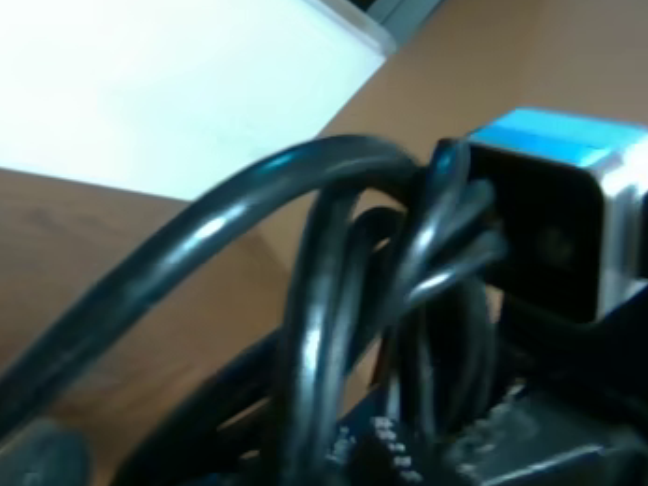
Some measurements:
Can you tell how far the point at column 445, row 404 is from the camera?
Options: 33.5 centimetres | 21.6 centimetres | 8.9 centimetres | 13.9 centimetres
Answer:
13.9 centimetres
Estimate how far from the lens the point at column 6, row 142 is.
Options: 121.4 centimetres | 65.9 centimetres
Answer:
65.9 centimetres
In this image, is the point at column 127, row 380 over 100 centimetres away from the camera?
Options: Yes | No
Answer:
No
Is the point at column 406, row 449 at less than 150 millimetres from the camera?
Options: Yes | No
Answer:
Yes
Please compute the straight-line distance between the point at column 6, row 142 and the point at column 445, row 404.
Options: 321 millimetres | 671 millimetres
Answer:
671 millimetres
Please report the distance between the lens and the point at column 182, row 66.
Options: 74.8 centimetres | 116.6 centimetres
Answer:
74.8 centimetres
